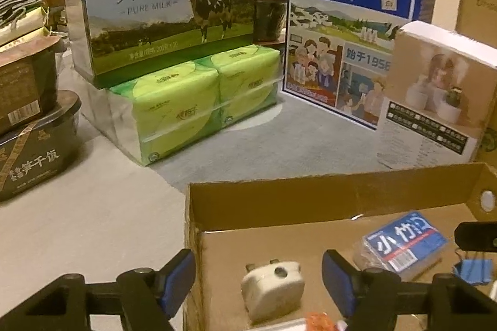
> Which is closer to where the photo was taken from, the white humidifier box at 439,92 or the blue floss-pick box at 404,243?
The blue floss-pick box.
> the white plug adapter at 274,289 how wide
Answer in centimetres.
5 centimetres.
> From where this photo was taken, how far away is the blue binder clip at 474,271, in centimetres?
25 centimetres.
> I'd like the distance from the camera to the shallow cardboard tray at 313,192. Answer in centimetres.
30 centimetres.
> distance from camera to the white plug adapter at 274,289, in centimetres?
21 centimetres.
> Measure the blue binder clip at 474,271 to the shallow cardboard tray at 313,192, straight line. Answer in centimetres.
18 centimetres.
